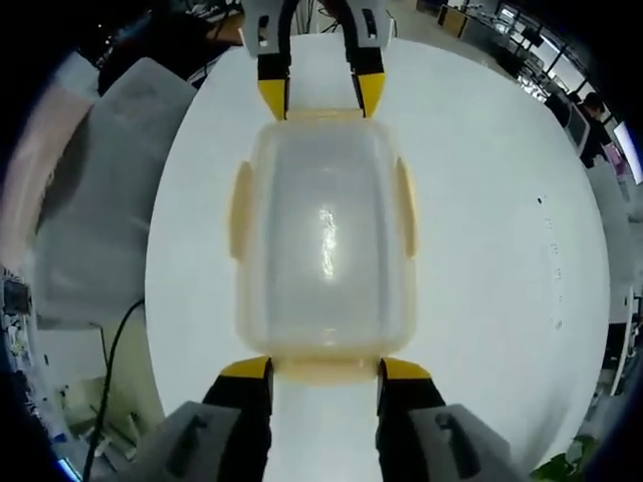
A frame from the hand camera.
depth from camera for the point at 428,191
roughly 20.5 cm

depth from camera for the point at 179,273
roughly 19.9 cm

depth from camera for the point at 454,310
roughly 18.2 cm

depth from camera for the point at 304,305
roughly 18.9 cm

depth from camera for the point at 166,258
roughly 20.3 cm

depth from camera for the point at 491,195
roughly 20.3 cm

